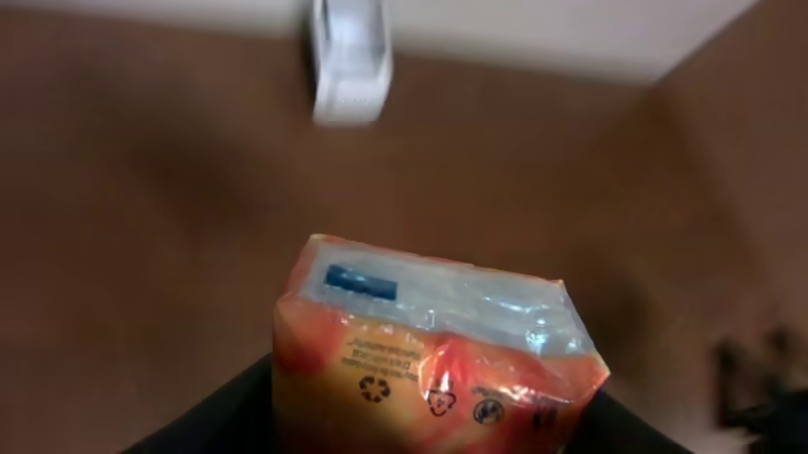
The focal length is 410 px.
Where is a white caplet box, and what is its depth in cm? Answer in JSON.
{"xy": [351, 49], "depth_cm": 47.2}
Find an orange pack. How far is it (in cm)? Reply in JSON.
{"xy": [436, 358], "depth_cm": 6.4}
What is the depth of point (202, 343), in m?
0.355
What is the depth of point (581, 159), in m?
0.696
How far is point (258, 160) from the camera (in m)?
0.444
